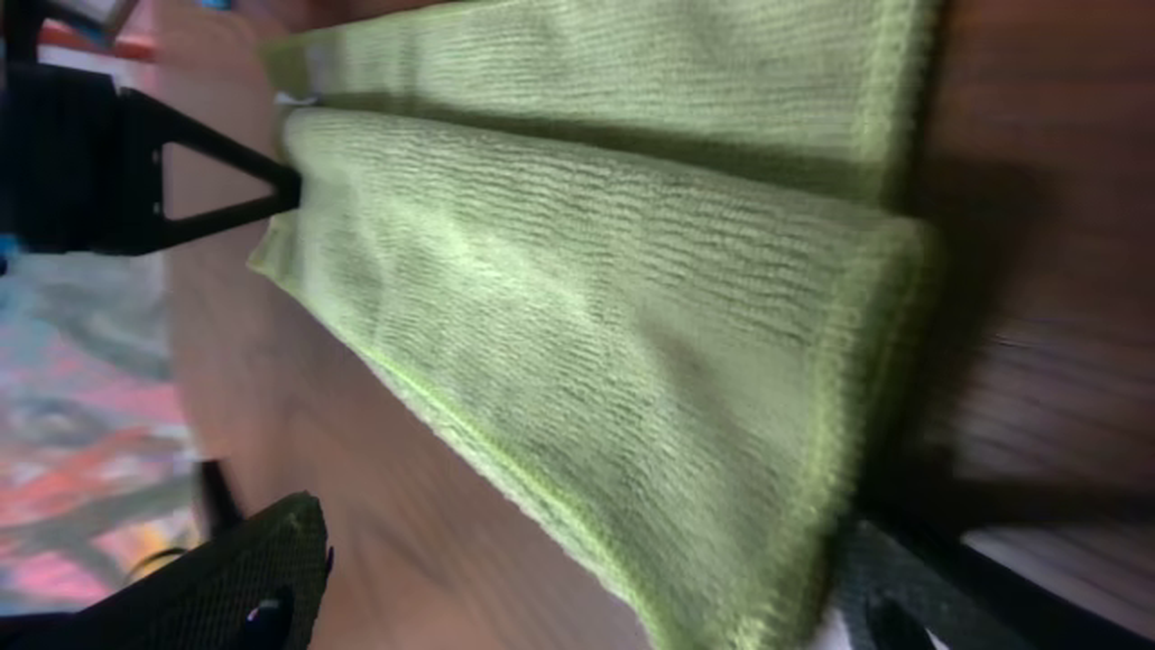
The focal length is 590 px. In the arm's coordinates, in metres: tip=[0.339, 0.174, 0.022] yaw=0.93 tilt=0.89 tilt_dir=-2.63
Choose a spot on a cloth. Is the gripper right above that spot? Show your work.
Cloth: at (632, 313)
Where the gripper would land: (671, 496)
Error right in the picture ≈ -0.012 m
Error up in the picture ≈ 0.034 m
Picture right, in the arm's axes = (cos(yaw), sin(yaw)) = (cos(0.93), sin(0.93)) = (0.598, 0.802)
Picture up, in the arm's axes = (-sin(yaw), cos(yaw)) = (-0.802, 0.598)
Move = error right * picture right + error up * picture up = -0.012 * (0.598, 0.802) + 0.034 * (-0.802, 0.598) = (-0.034, 0.011) m
Target = tip + move = (0.339, 0.174) + (-0.034, 0.011) = (0.305, 0.185) m
Distance to move = sqrt((-0.034)^2 + 0.011^2) = 0.036 m
Lined up (within 0.02 m)? 0.036 >= 0.02, so no
